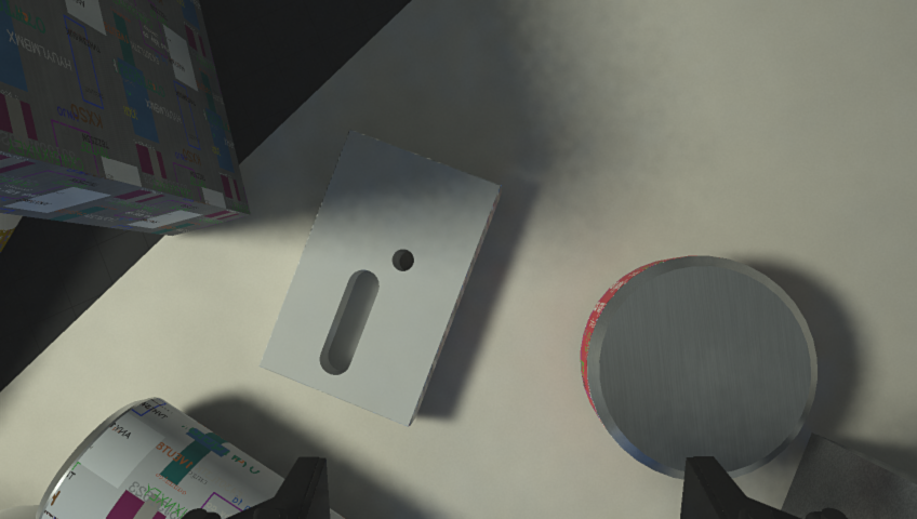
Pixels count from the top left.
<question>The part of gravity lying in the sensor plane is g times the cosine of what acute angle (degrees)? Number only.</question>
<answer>85</answer>
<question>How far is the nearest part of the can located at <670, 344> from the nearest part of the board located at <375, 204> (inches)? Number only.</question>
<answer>2</answer>
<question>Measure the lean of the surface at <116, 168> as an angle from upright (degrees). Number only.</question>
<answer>0</answer>
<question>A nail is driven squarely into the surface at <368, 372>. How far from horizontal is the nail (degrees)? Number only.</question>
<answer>90</answer>
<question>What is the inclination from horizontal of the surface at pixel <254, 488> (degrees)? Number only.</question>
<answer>71</answer>
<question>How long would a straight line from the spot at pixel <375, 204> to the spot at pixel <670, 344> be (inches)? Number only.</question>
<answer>5</answer>
